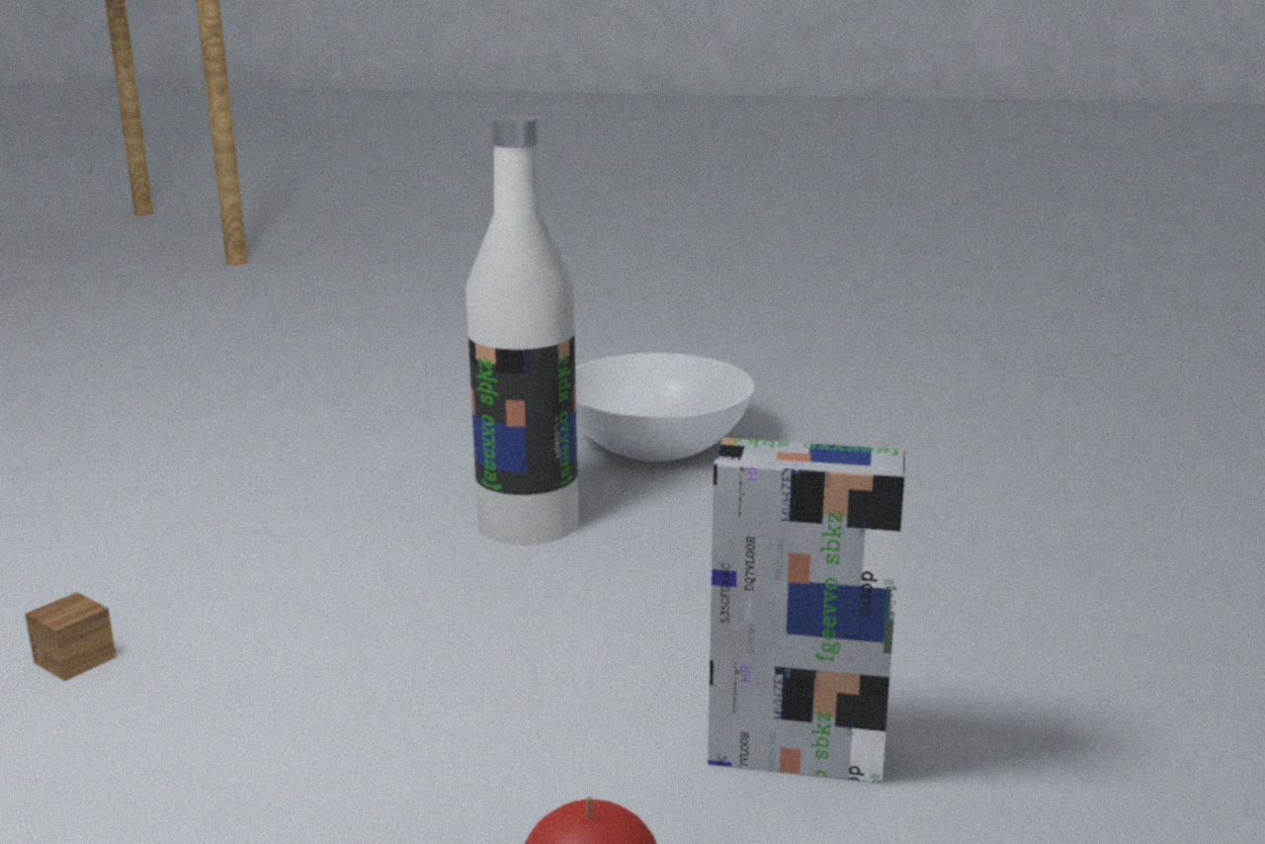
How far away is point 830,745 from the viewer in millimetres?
710

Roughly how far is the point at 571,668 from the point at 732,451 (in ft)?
0.705

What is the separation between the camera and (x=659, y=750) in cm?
74.2

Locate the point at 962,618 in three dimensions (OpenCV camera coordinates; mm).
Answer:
(215, 128, 878)

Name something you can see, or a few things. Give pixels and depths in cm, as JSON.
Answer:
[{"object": "bottle", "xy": [522, 358], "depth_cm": 92.9}, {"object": "cube", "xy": [70, 635], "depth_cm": 80.7}]

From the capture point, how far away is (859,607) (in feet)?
2.224

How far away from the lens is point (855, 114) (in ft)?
9.836

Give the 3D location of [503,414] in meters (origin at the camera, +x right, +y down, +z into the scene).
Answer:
(-0.091, -0.005, 0.946)

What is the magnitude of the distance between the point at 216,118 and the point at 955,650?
1226mm

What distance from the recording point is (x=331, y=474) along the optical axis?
3.622 ft

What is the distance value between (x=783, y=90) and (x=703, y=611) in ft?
8.497

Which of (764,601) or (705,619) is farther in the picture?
(705,619)

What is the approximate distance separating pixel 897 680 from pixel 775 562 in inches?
7.00

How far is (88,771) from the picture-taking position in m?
0.726

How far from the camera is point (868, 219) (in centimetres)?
199.0

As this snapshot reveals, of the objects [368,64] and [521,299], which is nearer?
[521,299]

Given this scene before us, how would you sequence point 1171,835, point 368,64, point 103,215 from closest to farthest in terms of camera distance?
1. point 1171,835
2. point 103,215
3. point 368,64

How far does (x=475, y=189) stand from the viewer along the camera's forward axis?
2.218m
